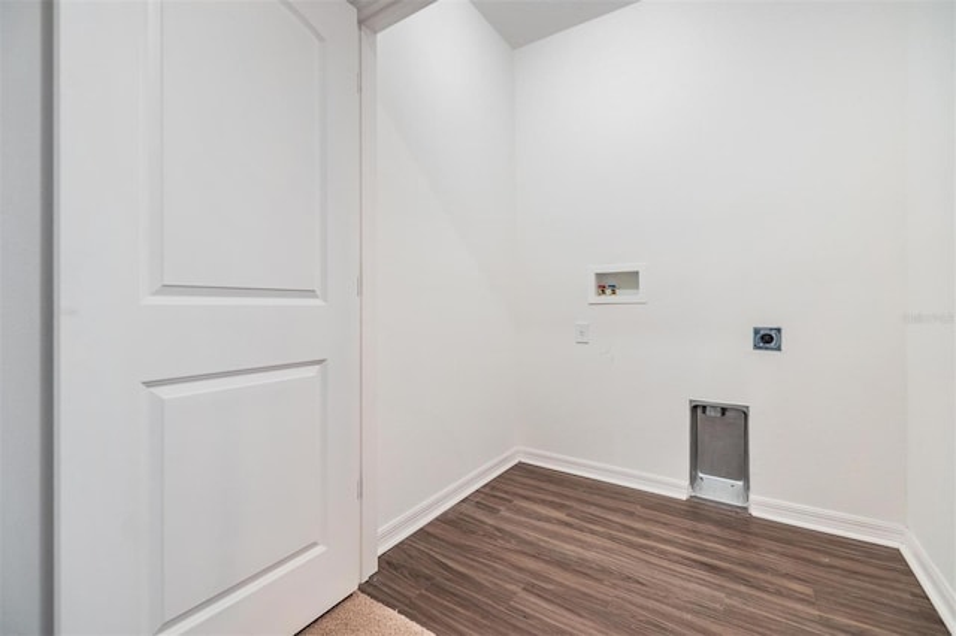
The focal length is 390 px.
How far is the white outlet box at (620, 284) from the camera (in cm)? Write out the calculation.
Opposite edges: (589, 289), (645, 288)
Physical size ≈ 32.0 cm
Size in the image = √((645 − 589)² + (289 − 288)²) = 56 px
Depth = focal length × physical size / size in the image = 390 × 32.0 / 56 = 222.9 cm
